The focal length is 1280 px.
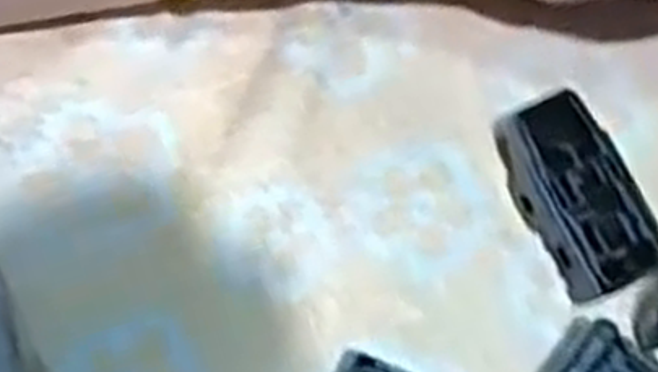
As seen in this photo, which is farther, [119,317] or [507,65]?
[507,65]

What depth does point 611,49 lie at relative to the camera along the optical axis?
0.344 m

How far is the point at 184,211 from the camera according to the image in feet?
1.023

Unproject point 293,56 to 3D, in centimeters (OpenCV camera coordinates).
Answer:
(-0.9, -3.3, 32.8)

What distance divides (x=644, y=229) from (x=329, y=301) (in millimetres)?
77

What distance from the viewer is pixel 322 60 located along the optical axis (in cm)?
33.0

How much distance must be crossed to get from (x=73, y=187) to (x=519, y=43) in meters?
0.121

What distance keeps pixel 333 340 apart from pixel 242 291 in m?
0.025

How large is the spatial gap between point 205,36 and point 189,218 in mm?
51

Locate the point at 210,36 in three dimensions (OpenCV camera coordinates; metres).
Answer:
(-0.031, -0.039, 0.331)

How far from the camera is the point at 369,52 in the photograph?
0.333m

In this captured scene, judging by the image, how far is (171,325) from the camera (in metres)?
0.302

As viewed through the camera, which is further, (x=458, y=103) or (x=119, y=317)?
(x=458, y=103)

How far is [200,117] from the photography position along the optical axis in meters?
0.322

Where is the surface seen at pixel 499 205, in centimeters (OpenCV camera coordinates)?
(4.2, 0.5, 32.7)

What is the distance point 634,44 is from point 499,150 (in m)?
0.048

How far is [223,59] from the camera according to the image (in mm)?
328

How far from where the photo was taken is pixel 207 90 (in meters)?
0.324

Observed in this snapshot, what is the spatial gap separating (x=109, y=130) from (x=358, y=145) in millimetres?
63

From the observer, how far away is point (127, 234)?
311mm
